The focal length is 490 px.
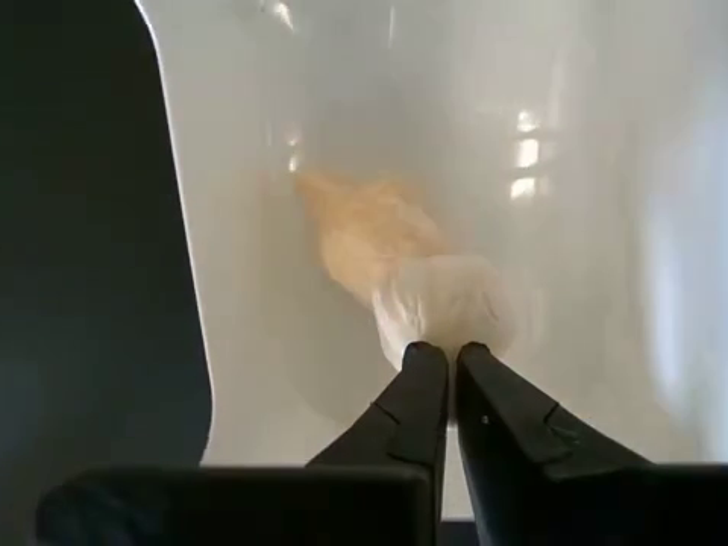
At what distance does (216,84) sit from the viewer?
0.547ft

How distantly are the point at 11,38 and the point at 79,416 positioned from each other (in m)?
0.147

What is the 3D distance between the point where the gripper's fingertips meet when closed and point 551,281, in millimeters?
72

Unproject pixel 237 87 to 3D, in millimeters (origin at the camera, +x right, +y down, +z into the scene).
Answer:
(-41, -61, 165)

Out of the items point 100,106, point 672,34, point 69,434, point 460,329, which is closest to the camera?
point 460,329

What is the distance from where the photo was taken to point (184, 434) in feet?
0.680

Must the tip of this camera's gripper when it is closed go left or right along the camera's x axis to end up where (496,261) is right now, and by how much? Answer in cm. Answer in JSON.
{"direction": "right", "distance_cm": 2.5}

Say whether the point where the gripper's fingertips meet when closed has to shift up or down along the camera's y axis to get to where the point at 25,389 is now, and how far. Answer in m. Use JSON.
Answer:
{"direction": "down", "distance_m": 0.029}

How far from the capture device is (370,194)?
0.159 m

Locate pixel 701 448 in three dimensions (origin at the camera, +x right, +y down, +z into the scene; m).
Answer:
(0.125, 0.065, 0.170)

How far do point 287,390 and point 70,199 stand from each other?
0.109 meters

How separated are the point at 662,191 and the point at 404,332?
0.105 metres

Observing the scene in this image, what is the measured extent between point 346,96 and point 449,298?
8.1cm

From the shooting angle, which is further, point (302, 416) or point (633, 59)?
point (302, 416)

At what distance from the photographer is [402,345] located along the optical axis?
0.117m

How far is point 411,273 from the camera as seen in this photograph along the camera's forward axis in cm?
11.7

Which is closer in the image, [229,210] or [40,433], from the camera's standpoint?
[229,210]

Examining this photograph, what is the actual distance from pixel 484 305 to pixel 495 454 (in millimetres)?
49

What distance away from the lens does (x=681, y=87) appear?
5.72 inches

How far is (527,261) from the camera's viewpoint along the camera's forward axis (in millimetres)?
161

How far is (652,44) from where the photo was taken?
143mm

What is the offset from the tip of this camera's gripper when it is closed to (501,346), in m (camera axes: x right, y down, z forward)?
(0.013, -0.003, 0.006)

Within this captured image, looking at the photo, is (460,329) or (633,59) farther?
(633,59)

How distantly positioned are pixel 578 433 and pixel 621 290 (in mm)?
117

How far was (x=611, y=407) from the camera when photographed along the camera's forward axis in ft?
0.560

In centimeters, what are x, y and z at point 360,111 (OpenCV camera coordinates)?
(-0.1, -5.2, 15.8)

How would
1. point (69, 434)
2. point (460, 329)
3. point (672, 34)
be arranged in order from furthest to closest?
point (69, 434) → point (672, 34) → point (460, 329)
